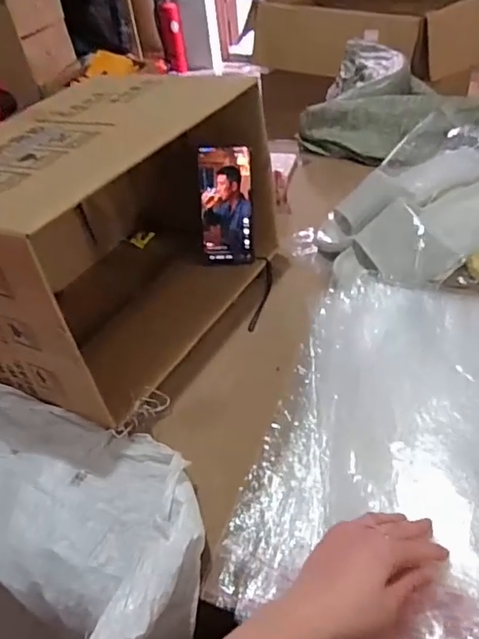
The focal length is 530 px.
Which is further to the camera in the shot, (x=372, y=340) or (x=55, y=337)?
(x=372, y=340)

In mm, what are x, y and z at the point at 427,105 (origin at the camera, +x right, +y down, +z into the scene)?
(379, -421, 1103)

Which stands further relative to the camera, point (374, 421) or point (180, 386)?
point (180, 386)

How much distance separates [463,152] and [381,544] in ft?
2.308

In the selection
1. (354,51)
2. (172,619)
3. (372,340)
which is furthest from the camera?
(354,51)

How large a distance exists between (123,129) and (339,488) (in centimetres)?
44.6

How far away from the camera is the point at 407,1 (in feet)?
7.269

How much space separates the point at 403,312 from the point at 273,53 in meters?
2.169

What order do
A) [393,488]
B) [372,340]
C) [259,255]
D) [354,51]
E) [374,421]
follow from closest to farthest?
1. [393,488]
2. [374,421]
3. [372,340]
4. [259,255]
5. [354,51]

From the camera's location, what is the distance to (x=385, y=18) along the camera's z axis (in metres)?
2.204

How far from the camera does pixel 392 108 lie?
1113 millimetres

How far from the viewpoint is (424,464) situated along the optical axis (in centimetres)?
50.4

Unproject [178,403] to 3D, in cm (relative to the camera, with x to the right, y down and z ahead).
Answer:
(-7.2, 10.1, 62.0)

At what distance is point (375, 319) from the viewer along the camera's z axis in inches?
25.04

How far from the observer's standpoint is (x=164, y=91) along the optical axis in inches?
27.66

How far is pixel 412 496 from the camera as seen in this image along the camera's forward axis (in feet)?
1.572

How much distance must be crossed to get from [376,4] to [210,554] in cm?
238.8

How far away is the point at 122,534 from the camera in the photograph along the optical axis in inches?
19.60

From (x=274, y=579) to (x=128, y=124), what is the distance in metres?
0.504

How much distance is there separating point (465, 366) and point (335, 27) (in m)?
2.174

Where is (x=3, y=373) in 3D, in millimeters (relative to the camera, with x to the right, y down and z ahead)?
(-282, 69, 648)

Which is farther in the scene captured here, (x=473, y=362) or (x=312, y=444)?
(x=473, y=362)

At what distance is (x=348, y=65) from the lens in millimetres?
1447
